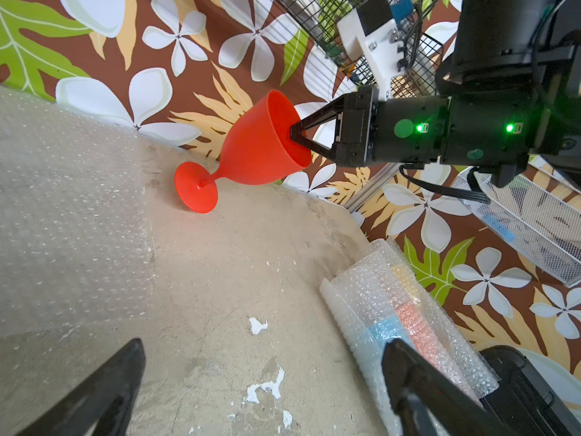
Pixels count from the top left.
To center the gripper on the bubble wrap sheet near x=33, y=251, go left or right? Left.
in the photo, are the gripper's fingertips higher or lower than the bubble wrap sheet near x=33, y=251 Lower.
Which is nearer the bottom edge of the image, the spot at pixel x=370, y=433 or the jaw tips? The spot at pixel x=370, y=433.
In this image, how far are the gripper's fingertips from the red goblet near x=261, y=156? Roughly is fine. 8 inches.
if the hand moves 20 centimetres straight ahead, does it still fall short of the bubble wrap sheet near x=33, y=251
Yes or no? No.
